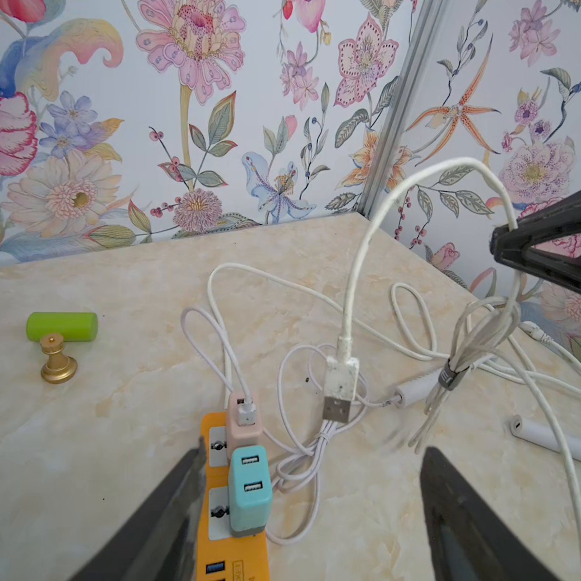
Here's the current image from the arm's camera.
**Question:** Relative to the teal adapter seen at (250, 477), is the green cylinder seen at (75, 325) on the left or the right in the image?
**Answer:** left

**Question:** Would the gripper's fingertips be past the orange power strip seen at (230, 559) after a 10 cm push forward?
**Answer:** yes

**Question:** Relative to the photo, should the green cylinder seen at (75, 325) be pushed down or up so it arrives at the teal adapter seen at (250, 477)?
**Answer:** down

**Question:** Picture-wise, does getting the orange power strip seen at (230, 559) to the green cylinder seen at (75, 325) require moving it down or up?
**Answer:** up

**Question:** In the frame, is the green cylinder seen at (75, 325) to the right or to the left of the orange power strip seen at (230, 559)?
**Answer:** left

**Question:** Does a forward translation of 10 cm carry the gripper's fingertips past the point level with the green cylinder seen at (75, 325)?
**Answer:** no

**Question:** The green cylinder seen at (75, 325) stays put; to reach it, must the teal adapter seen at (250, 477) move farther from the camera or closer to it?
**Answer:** farther

